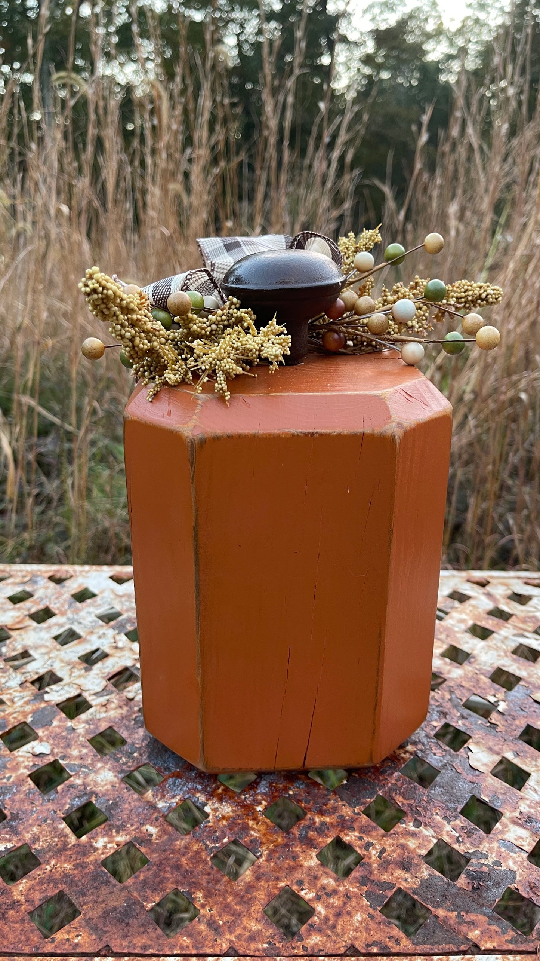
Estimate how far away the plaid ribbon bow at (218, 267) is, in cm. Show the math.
Endpoints: (145, 286), (341, 269)
True size ≈ 5.8 cm
Apparent size = √((341 − 145)² + (286 − 269)²) = 197 px
Focal length ≈ 790 px
Depth = focal length × true size / apparent size = 790 × 5.8 / 197 = 23.3 cm
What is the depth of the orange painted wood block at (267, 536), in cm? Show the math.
Endpoints: (309, 353), (309, 768)
True size ≈ 10.7 cm
Apparent size = 768 − 353 = 415 px
Depth = focal length × true size / apparent size = 790 × 10.7 / 415 = 20.4 cm
